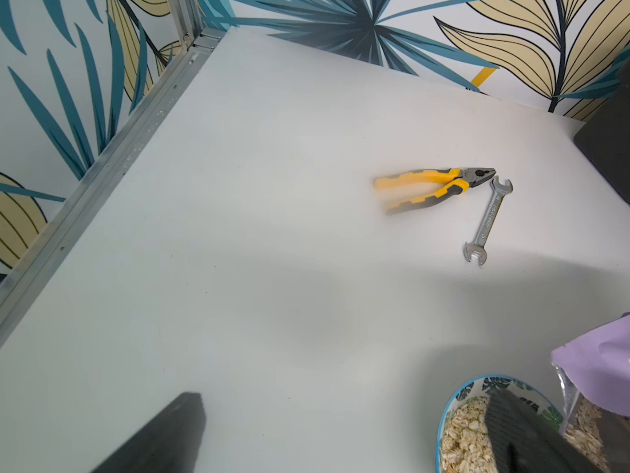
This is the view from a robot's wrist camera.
Camera distance of the spot at (x=504, y=290) (cm)? Answer in JSON.
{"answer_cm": 32.7}
please estimate depth for the spot at (x=582, y=20)
Answer in cm. Answer in JSON.
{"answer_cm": 39.5}
the spot at (x=260, y=290) further than 80 centimeters from cam
Answer in JSON.
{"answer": false}
